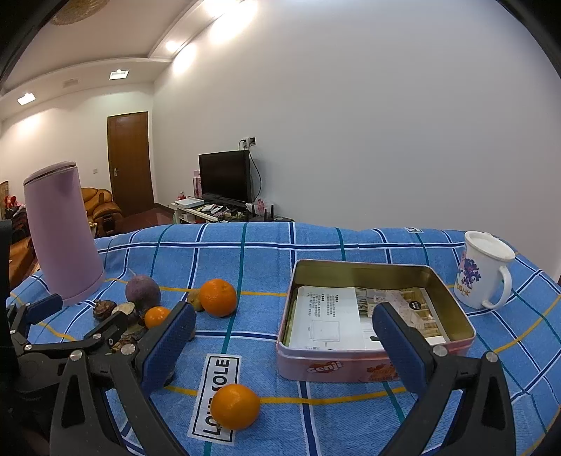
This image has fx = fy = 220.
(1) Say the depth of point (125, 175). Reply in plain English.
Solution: 3.27 meters or so.
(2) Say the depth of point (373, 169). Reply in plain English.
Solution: 1.17 meters or so.
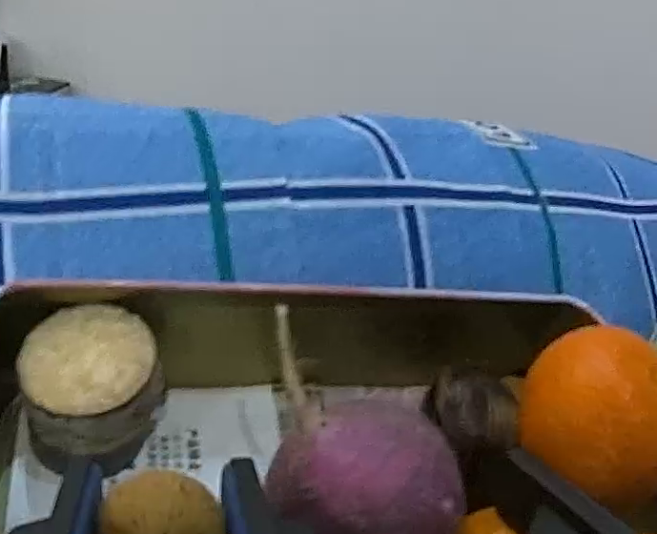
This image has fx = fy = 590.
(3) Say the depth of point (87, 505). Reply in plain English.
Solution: 0.09 meters or so.
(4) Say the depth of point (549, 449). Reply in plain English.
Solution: 0.15 meters or so.
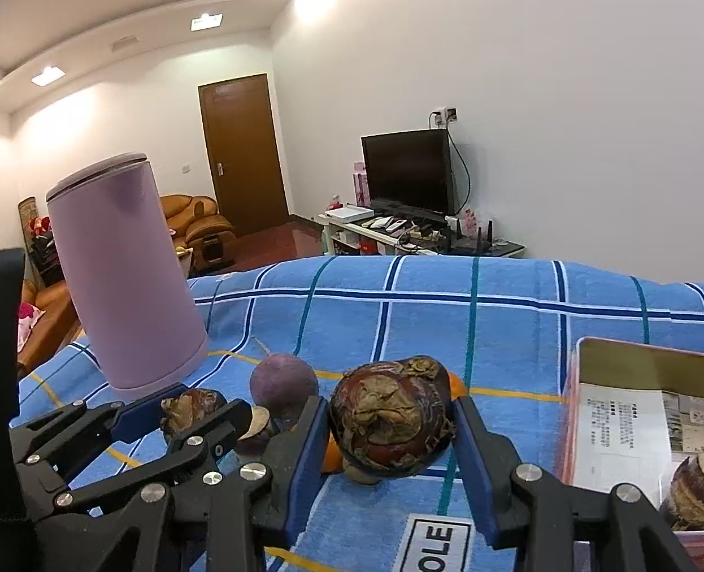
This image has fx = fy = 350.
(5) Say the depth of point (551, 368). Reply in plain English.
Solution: 0.24 meters or so.
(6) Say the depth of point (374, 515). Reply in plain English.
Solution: 0.16 meters or so.
